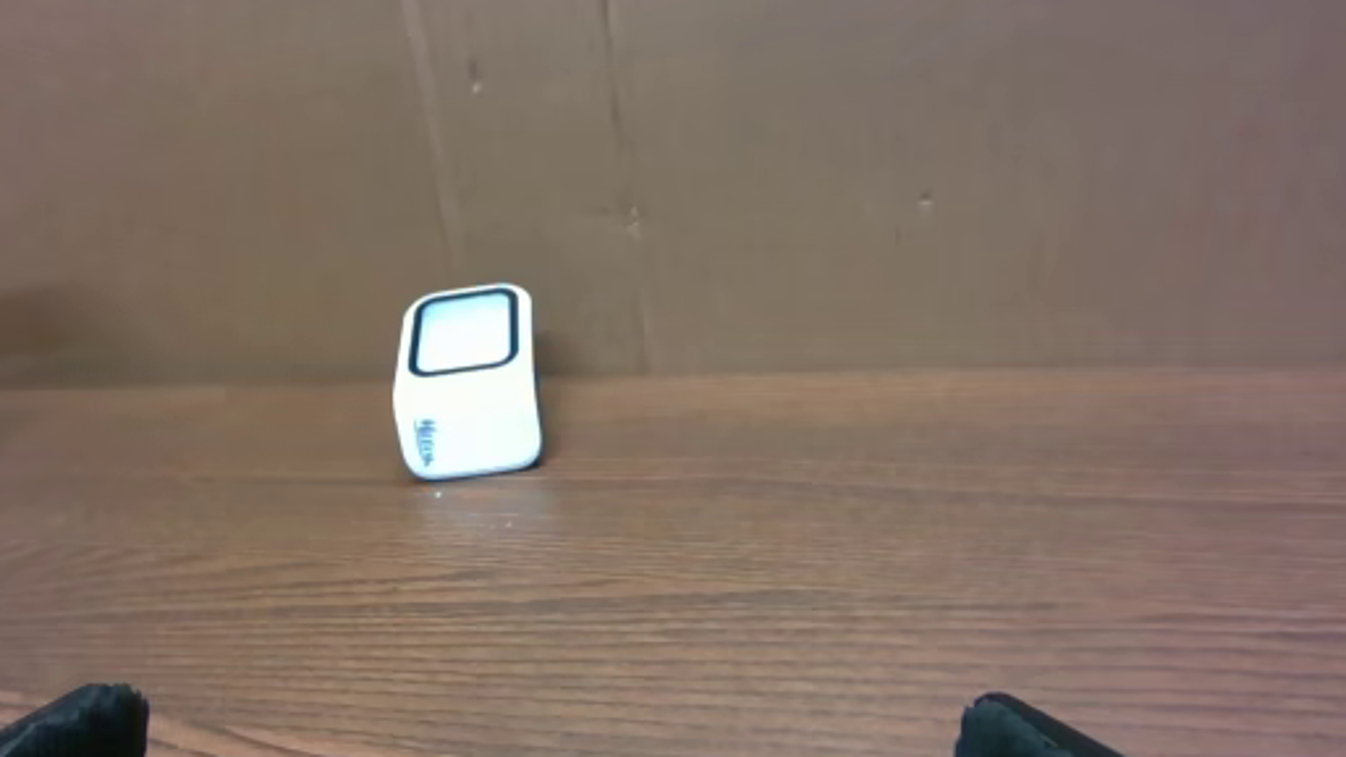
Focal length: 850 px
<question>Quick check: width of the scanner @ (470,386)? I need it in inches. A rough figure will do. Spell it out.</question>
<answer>four inches</answer>
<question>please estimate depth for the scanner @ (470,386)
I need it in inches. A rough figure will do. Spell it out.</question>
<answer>twenty-one inches</answer>
